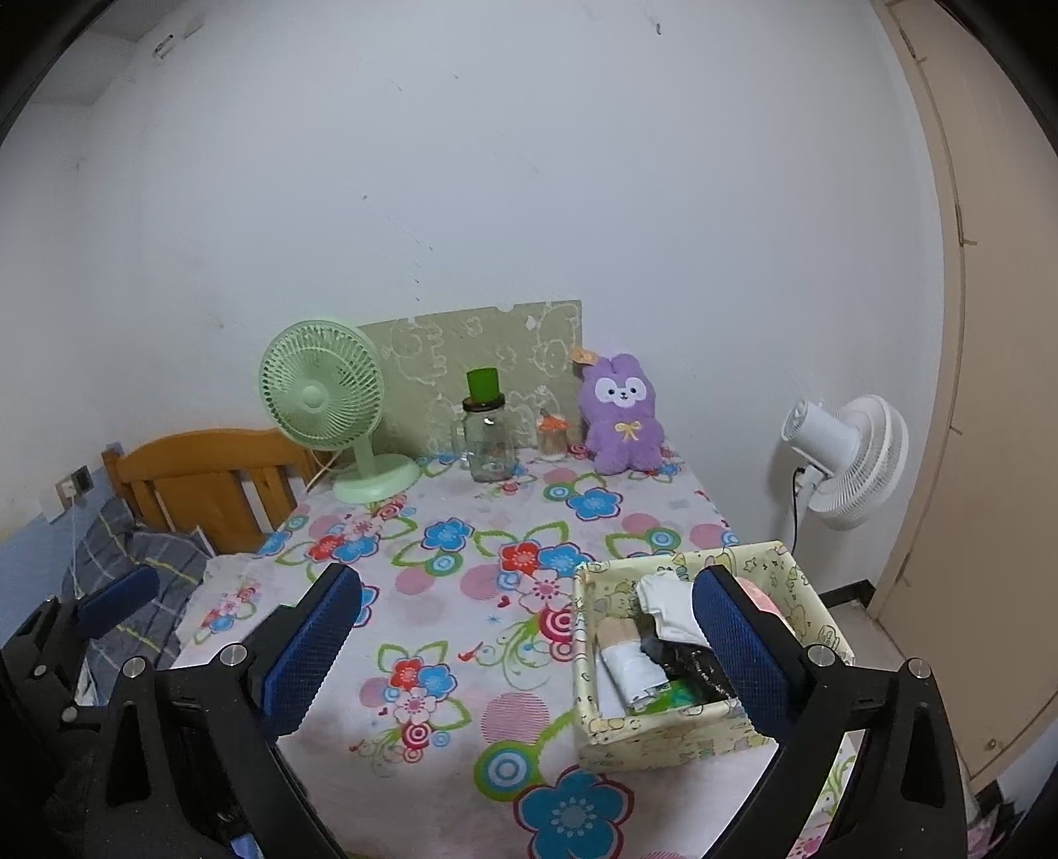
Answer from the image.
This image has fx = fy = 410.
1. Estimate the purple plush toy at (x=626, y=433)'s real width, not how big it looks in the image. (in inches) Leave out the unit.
4.7
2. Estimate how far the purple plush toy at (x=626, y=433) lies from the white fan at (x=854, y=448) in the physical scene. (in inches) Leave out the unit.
18.7
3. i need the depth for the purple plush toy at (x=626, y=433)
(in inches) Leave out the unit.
26.1
